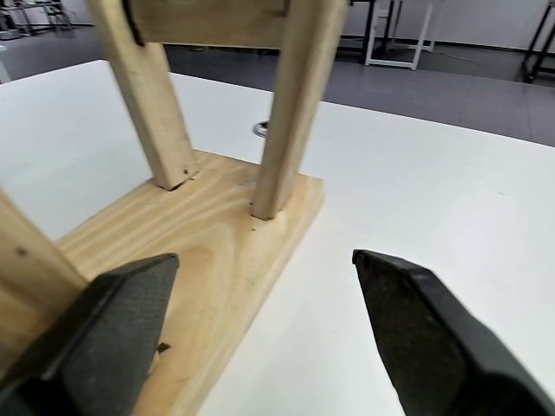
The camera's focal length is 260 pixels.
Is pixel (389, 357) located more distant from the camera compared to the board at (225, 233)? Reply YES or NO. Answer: NO
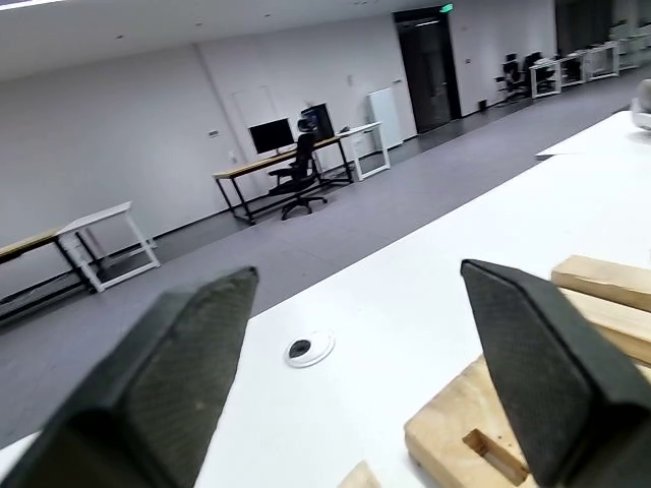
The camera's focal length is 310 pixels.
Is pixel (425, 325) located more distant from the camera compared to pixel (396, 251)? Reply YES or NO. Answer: NO
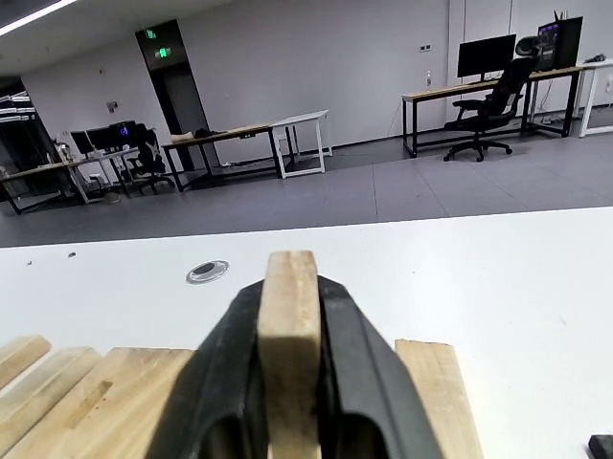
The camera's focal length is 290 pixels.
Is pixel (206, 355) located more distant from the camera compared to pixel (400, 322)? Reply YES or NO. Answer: NO
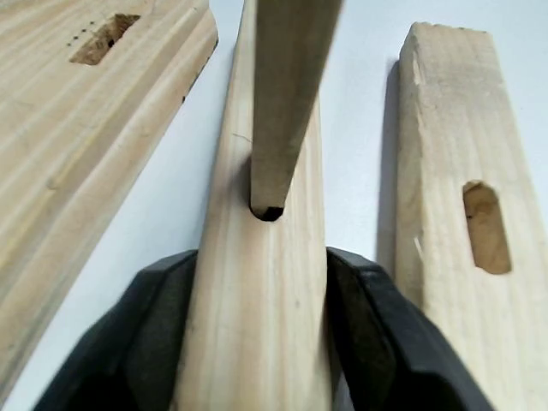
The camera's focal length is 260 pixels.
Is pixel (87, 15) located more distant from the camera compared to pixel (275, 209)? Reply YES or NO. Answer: YES
